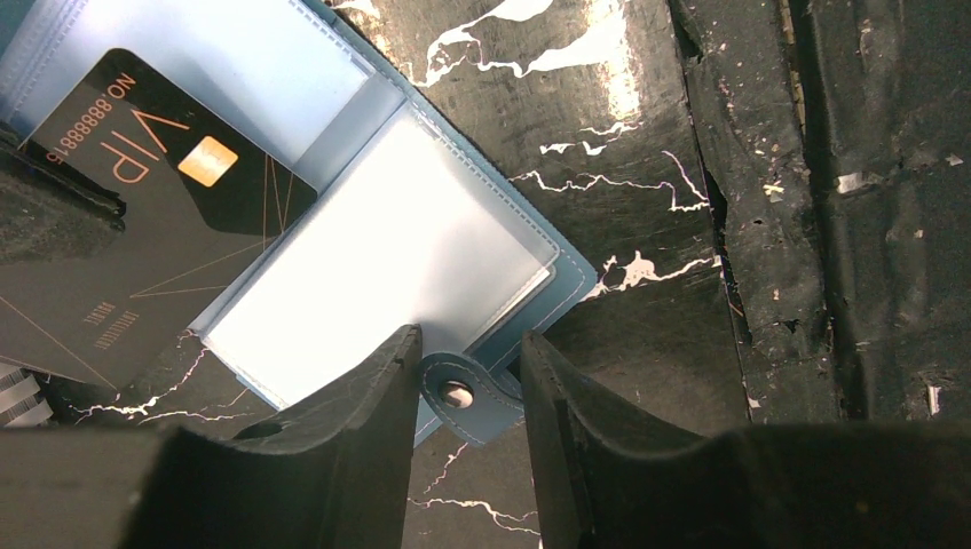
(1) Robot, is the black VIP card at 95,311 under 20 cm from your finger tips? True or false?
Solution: true
